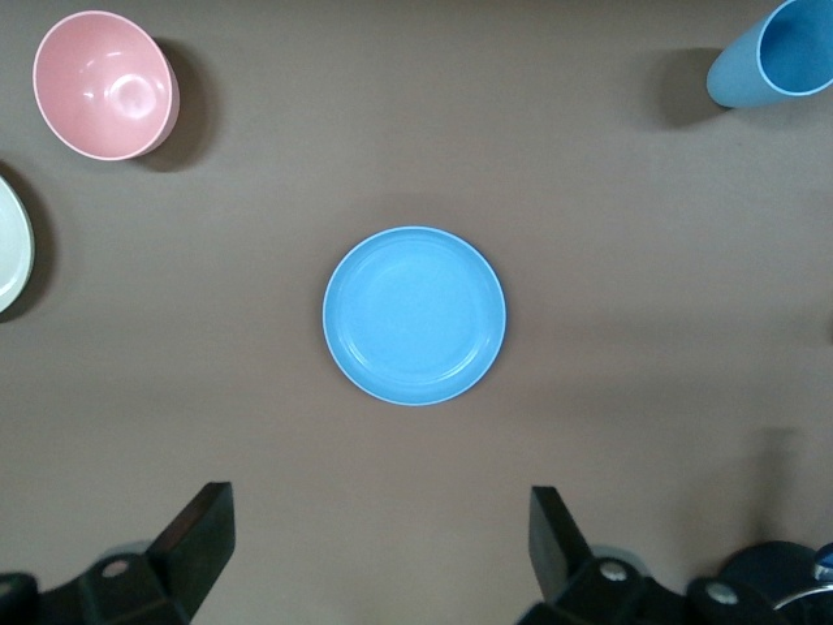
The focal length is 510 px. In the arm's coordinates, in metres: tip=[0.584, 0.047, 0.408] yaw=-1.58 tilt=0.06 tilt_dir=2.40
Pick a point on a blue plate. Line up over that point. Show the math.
Blue plate: at (414, 306)
Spot straight below the gripper: (421, 309)
Gap right in the image ≈ -0.007 m
Gap up in the image ≈ 0.003 m
Image right, in the arm's axes = (cos(yaw), sin(yaw)) = (cos(-1.58), sin(-1.58)) = (-0.009, -1.000)
Image up, in the arm's axes = (-sin(yaw), cos(yaw)) = (1.000, -0.009)
Move = gap right · image right + gap up · image up = -0.007 · (-0.009, -1.000) + 0.003 · (1.000, -0.009) = (0.003, 0.007) m
Goal = tip + move = (0.584, 0.047) + (0.003, 0.007) = (0.587, 0.054) m
Length of the move = √(0.003² + 0.007²) = 0.008 m
Lined up before the move (within 0.02 m)? 0.008 < 0.02, so yes
